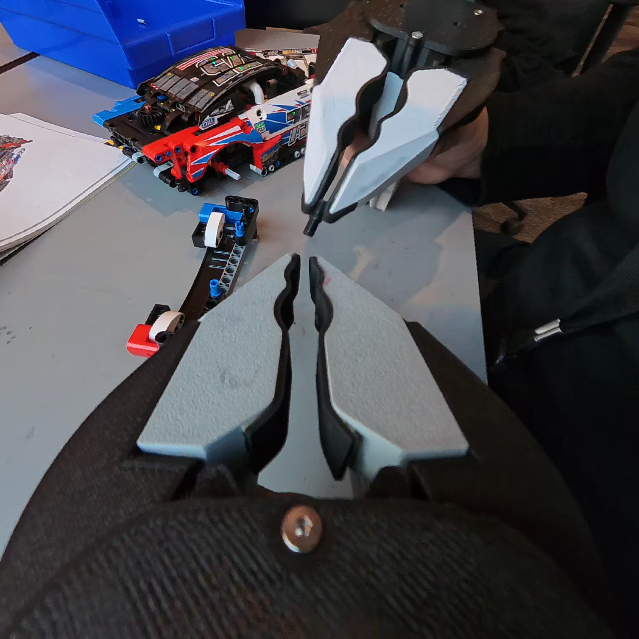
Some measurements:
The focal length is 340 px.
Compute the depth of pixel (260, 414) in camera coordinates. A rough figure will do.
Approximately 7 centimeters.
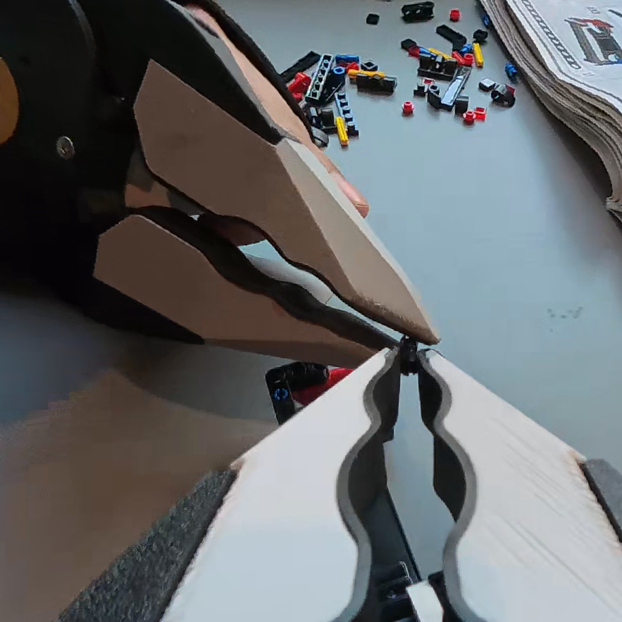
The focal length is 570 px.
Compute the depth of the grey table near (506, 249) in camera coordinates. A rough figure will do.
Approximately 29 centimeters.
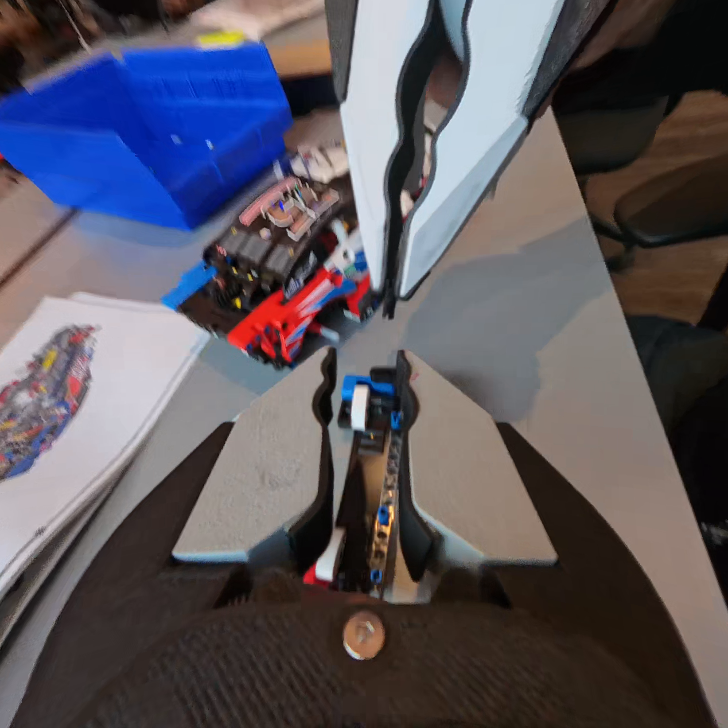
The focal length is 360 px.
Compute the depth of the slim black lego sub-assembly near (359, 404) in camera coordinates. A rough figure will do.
Approximately 19 centimeters.
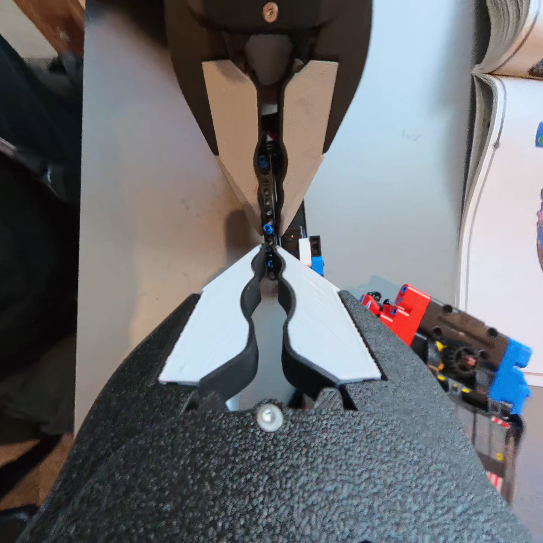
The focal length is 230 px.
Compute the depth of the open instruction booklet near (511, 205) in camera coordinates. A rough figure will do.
Approximately 19 centimeters.
